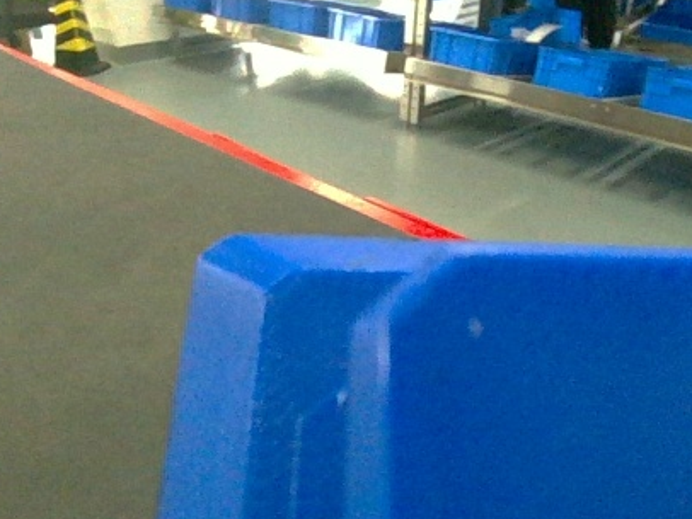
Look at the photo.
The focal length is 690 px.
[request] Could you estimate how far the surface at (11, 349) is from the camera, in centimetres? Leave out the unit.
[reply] 47.1
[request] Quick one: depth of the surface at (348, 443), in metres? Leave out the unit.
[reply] 0.062
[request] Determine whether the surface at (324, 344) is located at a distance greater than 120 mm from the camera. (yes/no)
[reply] no
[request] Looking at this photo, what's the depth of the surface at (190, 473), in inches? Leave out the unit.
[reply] 3.7
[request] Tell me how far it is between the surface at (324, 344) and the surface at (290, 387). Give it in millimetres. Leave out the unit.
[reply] 7
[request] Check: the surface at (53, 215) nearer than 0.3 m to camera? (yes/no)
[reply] no
